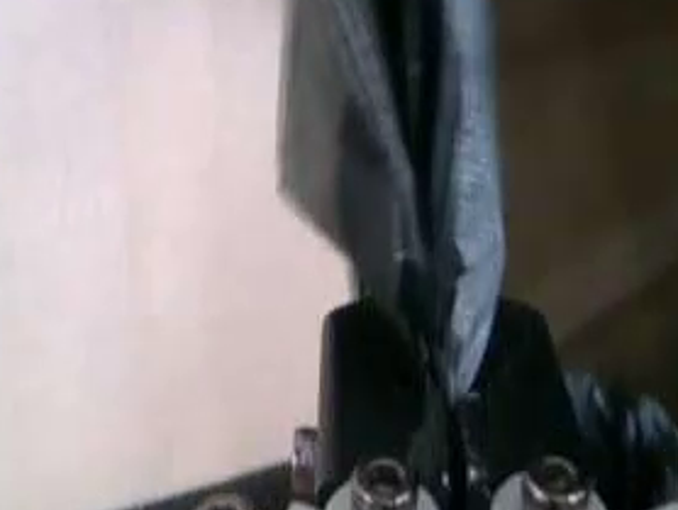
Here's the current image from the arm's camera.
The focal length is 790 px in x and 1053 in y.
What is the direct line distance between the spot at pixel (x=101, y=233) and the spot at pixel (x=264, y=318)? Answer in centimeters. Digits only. 12.1
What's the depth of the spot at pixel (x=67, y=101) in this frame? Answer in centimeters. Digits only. 39.6
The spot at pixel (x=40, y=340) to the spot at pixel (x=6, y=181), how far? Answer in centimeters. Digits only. 9.4
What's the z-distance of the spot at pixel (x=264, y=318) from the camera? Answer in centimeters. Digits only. 52.2
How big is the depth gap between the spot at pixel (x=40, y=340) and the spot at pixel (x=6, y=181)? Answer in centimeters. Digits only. 6.6
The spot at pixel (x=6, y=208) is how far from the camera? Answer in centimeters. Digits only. 41.9
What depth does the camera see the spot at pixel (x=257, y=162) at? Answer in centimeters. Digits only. 45.1
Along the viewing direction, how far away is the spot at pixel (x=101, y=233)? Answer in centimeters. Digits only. 44.6
